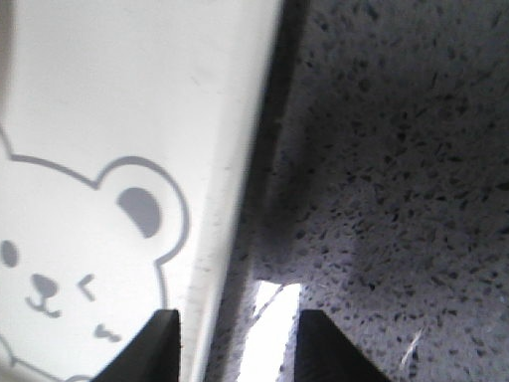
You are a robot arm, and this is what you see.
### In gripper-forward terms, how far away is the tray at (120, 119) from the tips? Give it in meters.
That'd be 0.049 meters.

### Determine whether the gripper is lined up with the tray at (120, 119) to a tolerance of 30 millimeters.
No.

